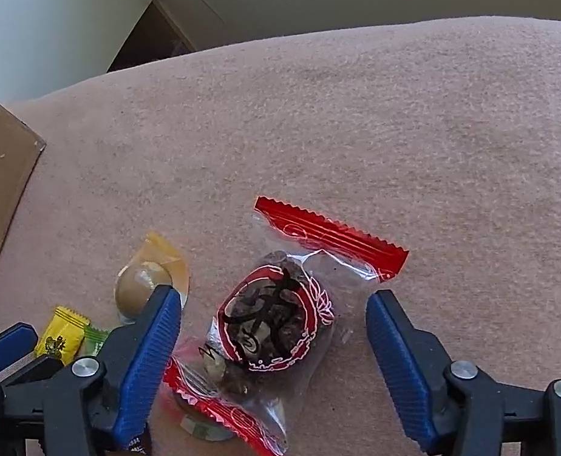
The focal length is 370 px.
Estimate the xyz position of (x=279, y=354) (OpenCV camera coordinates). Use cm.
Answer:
(0.0, 3.8, 10.8)

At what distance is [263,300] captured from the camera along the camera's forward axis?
0.112m

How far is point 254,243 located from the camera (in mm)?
155

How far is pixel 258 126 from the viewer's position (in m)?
0.179

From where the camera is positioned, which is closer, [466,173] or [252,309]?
[252,309]

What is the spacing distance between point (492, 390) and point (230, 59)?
210mm

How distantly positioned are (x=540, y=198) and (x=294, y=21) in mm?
586

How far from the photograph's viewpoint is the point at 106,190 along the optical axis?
0.205 meters

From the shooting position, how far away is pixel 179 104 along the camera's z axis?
20.9 centimetres

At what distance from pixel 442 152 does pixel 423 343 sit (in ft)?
0.280

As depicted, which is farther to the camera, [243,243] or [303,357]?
[243,243]

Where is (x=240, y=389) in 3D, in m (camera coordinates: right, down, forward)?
(-0.013, 0.053, 0.115)

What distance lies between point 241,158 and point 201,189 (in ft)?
0.080

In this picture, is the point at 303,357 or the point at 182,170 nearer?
the point at 303,357

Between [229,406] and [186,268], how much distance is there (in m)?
0.068

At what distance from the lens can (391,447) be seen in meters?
0.107

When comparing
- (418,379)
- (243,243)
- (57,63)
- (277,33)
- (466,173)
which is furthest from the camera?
(277,33)

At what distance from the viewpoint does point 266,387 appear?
0.380ft

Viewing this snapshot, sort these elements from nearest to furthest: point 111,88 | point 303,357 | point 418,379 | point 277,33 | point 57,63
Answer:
point 418,379 → point 303,357 → point 111,88 → point 57,63 → point 277,33

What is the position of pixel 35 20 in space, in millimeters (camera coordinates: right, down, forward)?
(-348, -288, 385)

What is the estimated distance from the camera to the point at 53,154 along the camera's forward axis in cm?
25.2

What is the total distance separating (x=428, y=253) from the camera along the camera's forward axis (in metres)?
0.128
